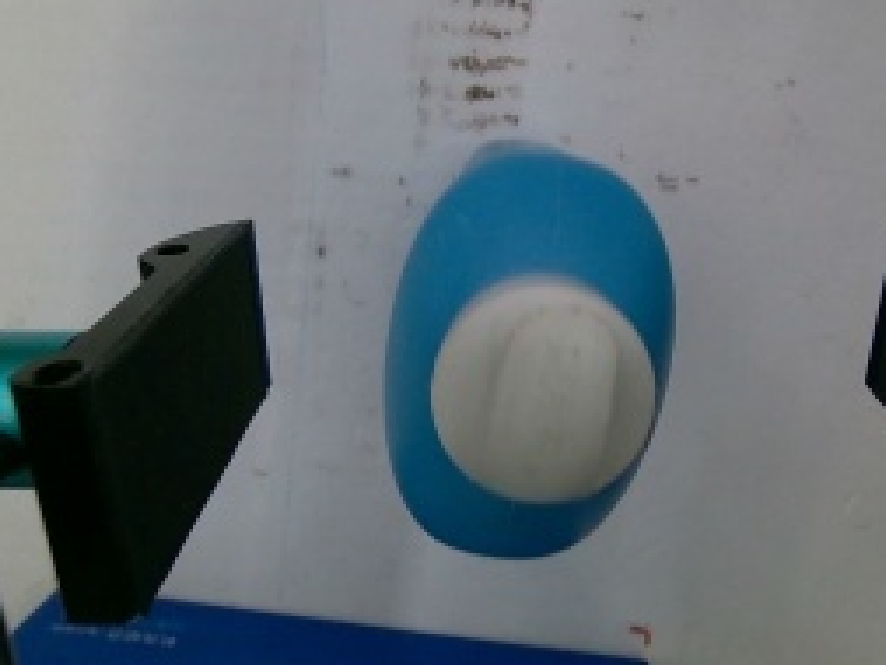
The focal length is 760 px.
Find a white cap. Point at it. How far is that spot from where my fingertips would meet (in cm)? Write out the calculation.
Where the fingertips would meet: pixel (565, 295), depth ≈ 11.4 cm
White cap: pixel (544, 376), depth ≈ 10.1 cm
Forward = object depth - fingertip depth = 10.1 - 11.4 = -1.3 cm
Right of the fingertips ≈ -0.4 cm
Down from the fingertips ≈ 1.0 cm
Straight-line distance = √(forward² + right² + down²) = √((-1.3)² + (-0.4)² + 1.0²) = 1.7 cm
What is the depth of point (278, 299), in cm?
29.8
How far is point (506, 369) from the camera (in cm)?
10.3
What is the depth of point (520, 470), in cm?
10.7
